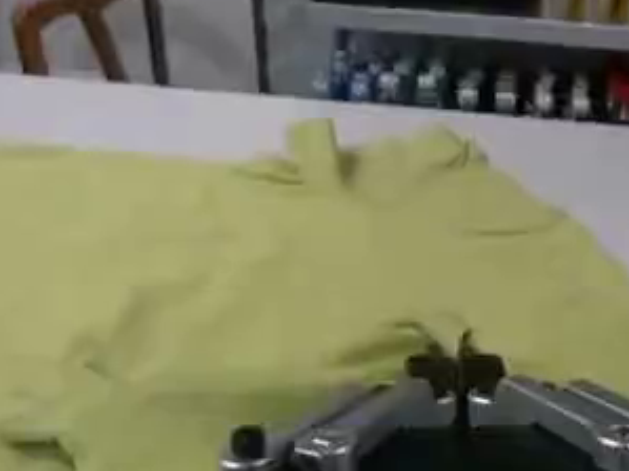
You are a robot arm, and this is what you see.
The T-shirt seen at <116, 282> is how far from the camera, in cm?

about 36.5 cm

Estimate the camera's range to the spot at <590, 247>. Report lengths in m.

about 0.361 m

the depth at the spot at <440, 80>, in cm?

about 133.8 cm

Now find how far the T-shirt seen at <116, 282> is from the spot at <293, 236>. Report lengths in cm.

about 9.3 cm

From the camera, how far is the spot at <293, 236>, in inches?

about 15.6 in

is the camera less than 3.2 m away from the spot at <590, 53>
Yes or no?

yes

